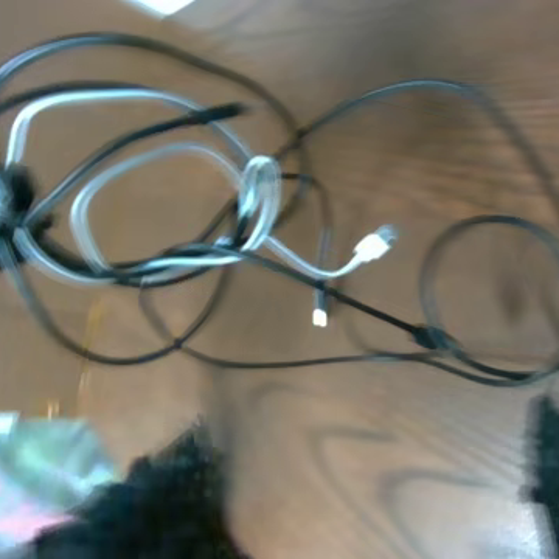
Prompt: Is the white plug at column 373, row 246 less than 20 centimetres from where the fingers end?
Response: Nope.

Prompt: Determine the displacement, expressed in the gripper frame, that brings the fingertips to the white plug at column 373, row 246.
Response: Right by 1.2 centimetres; down by 8.7 centimetres; forward by 33.9 centimetres.

